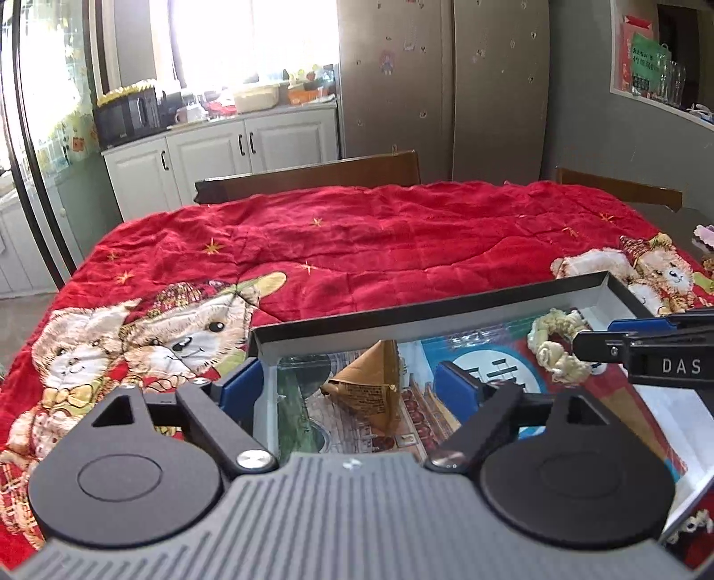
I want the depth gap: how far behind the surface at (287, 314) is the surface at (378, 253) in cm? 6.8
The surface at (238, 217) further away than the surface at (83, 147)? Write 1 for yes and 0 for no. 0
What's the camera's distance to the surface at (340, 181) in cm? 63.9
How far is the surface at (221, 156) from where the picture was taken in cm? 151.3
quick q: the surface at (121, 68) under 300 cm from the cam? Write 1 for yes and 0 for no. 1
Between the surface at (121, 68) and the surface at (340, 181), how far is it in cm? 202.0
